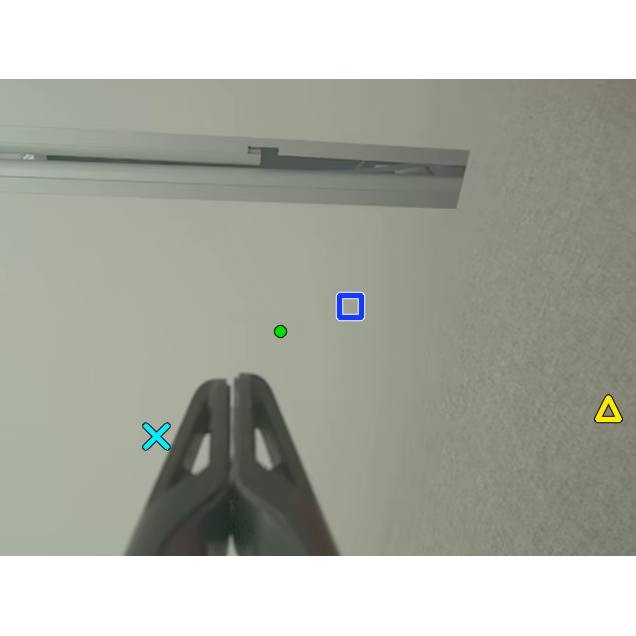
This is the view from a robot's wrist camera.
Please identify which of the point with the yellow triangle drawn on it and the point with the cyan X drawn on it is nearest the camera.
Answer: The point with the yellow triangle drawn on it
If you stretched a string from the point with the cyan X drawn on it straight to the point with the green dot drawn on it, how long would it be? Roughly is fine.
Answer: 10 in
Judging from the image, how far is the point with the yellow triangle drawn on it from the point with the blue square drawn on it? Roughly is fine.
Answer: 22 in
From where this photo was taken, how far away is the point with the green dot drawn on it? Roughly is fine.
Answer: 32 in
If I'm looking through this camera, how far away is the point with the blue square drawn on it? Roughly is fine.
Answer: 31 in
